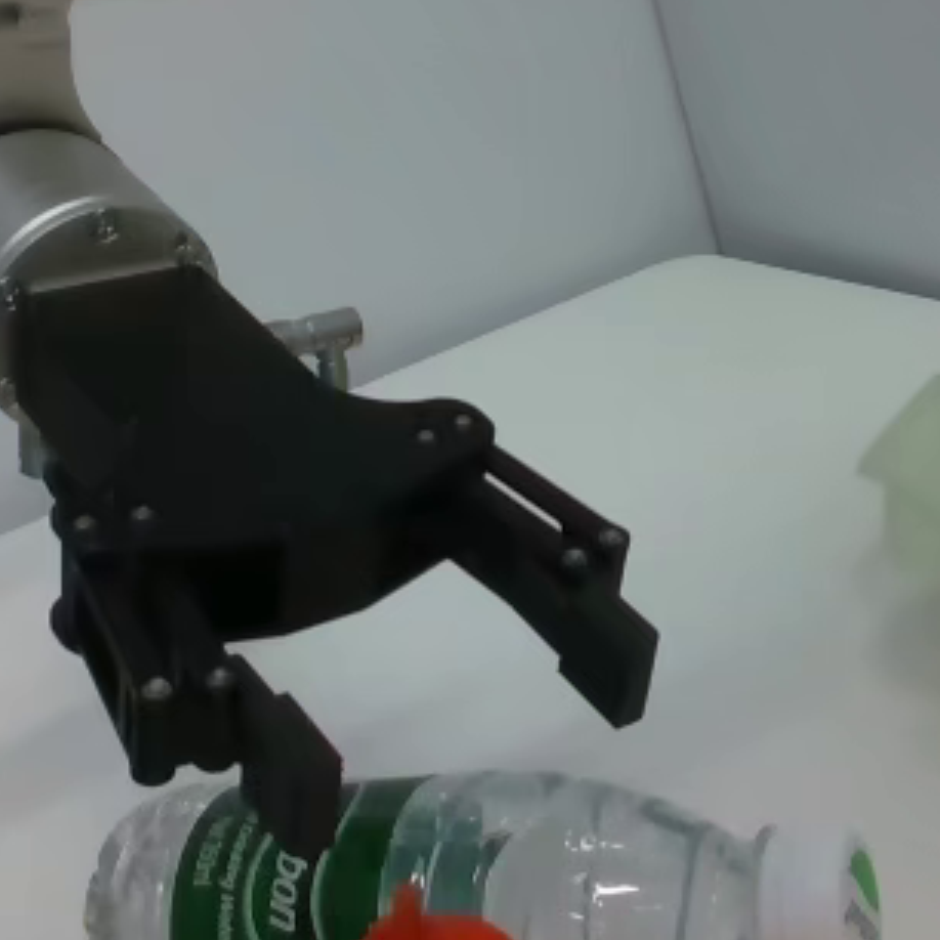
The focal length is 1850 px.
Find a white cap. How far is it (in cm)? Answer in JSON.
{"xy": [818, 880], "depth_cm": 36.3}
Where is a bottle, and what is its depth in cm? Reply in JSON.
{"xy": [216, 932], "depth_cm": 38.9}
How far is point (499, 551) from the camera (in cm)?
37.4
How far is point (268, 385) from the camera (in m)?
0.376
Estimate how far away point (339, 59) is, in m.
0.914
